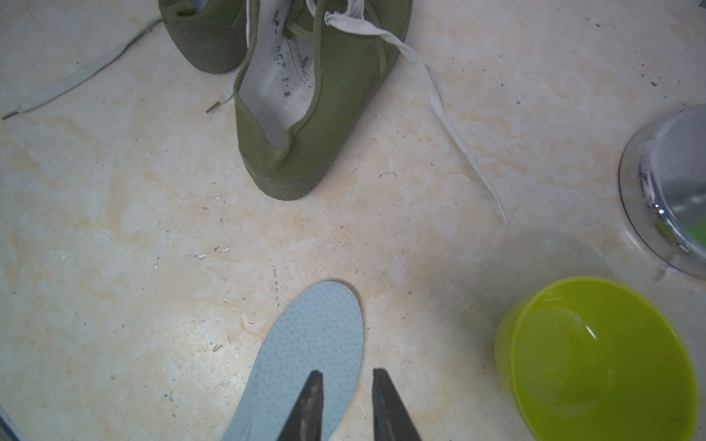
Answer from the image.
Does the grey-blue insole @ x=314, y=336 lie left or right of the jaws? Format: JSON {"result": "left"}
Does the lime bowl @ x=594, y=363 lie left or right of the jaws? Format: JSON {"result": "right"}
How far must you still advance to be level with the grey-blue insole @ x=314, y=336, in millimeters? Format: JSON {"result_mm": 85}
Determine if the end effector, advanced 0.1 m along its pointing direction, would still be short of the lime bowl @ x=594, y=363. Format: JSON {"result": false}
